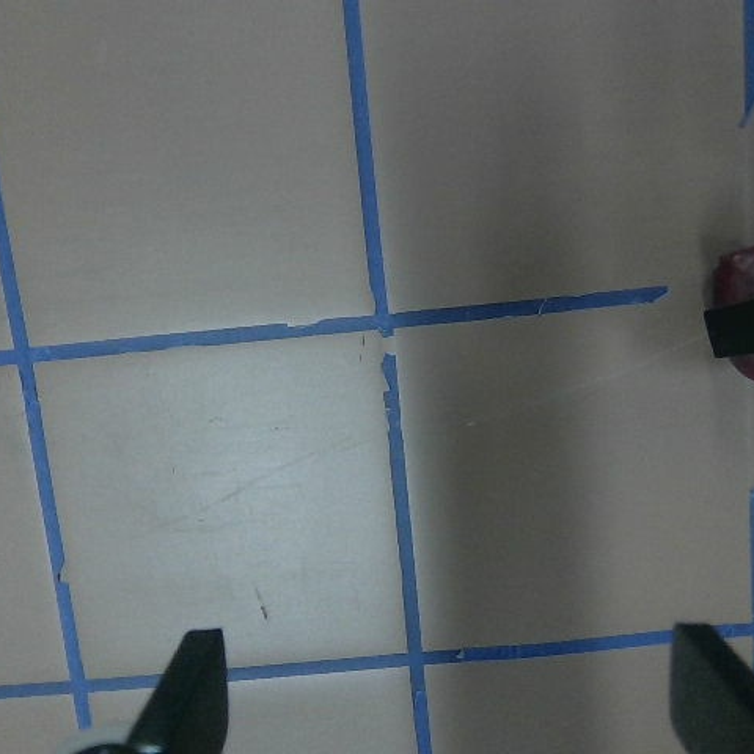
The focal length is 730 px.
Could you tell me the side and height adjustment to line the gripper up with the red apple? 7.6 in to the right / 3.5 in up
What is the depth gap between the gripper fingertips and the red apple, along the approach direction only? 10.8 in
